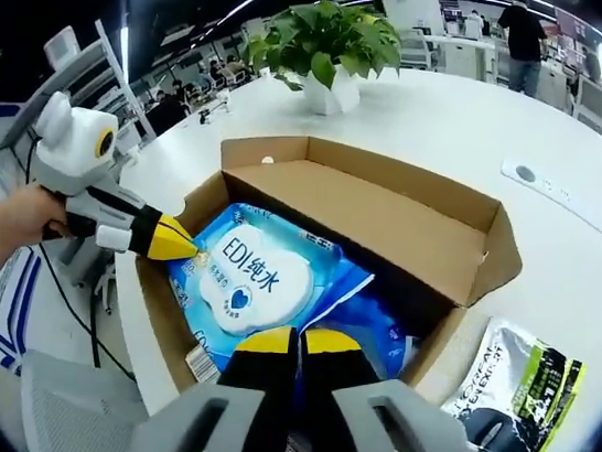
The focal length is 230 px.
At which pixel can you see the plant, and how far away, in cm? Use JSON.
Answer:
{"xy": [324, 36], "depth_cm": 35.6}

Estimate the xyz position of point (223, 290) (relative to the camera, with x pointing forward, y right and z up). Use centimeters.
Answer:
(15.5, -5.5, -4.6)

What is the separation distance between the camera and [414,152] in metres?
0.34

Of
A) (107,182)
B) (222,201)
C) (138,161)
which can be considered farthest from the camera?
(138,161)

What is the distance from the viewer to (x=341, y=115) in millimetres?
513

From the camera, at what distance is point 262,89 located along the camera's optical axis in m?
1.05

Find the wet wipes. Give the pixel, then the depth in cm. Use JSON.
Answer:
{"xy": [259, 280], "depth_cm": 14.7}

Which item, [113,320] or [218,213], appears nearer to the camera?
[218,213]

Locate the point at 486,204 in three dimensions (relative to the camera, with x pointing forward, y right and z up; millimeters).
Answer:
(187, 196, 22)

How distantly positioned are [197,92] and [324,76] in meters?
6.08

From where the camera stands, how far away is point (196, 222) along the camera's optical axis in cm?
28.0

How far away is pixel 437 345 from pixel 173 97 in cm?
287.4

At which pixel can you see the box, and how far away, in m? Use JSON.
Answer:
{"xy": [385, 224], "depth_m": 0.180}

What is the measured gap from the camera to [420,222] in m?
0.20

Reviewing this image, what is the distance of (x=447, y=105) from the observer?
0.43m

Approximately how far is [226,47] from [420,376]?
704.5 centimetres

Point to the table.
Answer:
(561,241)

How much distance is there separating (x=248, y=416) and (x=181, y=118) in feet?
9.12

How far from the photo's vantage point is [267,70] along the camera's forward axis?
1260 millimetres

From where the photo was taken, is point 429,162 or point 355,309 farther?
point 429,162

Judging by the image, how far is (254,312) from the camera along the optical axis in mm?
134
